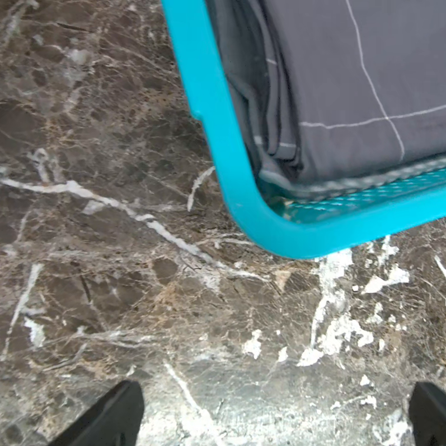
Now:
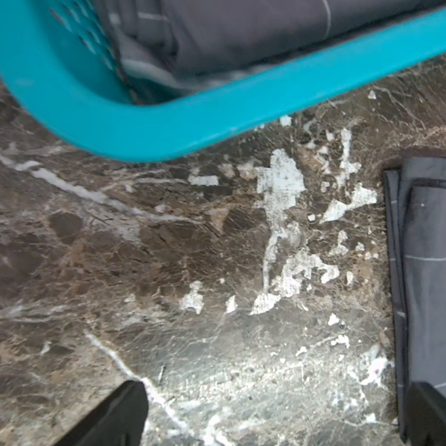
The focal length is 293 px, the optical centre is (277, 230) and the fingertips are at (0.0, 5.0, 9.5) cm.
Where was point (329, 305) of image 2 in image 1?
[362, 367]
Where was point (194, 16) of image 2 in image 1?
[317, 149]
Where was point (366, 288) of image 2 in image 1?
[394, 356]
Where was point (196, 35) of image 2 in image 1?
[316, 161]
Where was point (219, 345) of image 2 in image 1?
[269, 390]
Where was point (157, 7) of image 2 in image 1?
[293, 140]
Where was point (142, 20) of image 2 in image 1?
[281, 147]
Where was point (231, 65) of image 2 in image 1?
[331, 179]
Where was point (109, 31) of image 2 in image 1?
[254, 148]
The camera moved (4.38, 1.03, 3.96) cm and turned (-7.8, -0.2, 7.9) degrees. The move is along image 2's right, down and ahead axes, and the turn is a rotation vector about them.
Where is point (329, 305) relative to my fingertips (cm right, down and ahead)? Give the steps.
Same point in image 1: (362, 367)
Lens distortion: small
With the camera's turn undone = (362, 367) rotated by (7.8, 0.2, -7.9) degrees = (373, 309)
Parallax in x = 373 - 329 = 44 px
Pixels from centre = 373 - 277 = 96 px
Depth = (focal length * move right - pixels from centre * move ahead) / parallax = (293 * 4.38 - 96 * 3.96) / 44 = (1283.34 - 380.16) / 44 = 903.18 / 44 = 20.5 cm
Right of the camera ~ 3.6 cm
Down from the camera ~ 4.9 cm
Offset = (right, down, depth) - fingertips = (3.6, 4.9, 20.5) - (0.0, 5.0, 9.5) = (3.6, -0.1, 11.0) cm
Between the fingers? no
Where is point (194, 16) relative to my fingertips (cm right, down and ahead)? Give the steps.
Same point in image 1: (317, 149)
Lens distortion: small
With the camera's turn undone = (317, 149) rotated by (7.8, 0.2, -7.9) degrees = (305, 99)
Parallax in x = 305 - 194 = 111 px
Pixels from centre = 305 - 277 = 28 px
Depth = (focal length * move right - pixels from centre * move ahead) / parallax = (293 * 4.38 - 28 * 3.96) / 111 = (1283.34 - 110.88) / 111 = 1172.46 / 111 = 10.6 cm
Right of the camera ~ -3.0 cm
Down from the camera ~ -7.3 cm
Offset = (right, down, depth) - fingertips = (-3.0, -7.3, 10.6) - (0.0, 5.0, 9.5) = (-3.0, -12.3, 1.1) cm
Between the fingers? no
